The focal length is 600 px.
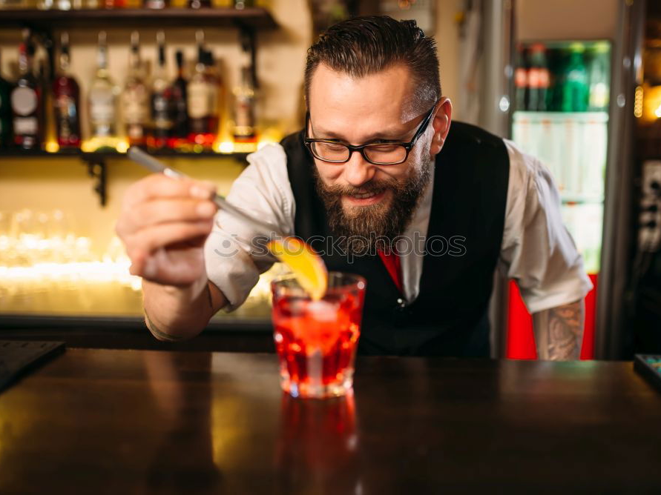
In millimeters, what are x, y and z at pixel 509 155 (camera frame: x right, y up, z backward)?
(412, 211, -1376)

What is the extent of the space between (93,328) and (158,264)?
1.42m

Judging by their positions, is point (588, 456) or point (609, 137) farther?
point (609, 137)

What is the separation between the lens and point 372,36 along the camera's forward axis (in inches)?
43.4

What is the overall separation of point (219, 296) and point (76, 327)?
1.15m

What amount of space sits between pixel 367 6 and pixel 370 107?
234 centimetres

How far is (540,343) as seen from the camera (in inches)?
53.3

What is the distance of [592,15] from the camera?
2429 millimetres

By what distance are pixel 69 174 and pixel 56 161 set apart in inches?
3.3

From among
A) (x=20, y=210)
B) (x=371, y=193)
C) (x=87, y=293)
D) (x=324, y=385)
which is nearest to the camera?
(x=324, y=385)

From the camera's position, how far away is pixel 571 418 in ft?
2.26

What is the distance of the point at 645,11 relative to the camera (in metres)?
2.42

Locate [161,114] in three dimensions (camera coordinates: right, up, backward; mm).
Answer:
(-673, 530, -2401)

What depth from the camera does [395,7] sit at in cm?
310

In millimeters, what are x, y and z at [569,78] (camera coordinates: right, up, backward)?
(1033, 730, -2580)

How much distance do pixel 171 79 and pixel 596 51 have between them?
1.81 m

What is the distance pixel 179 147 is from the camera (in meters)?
2.41

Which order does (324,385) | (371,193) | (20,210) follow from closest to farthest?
(324,385) < (371,193) < (20,210)

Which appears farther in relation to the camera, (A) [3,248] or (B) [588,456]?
(A) [3,248]

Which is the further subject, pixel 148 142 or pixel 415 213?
pixel 148 142

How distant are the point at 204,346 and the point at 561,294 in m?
1.25

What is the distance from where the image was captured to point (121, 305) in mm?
2176

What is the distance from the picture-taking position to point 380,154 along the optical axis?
3.63ft
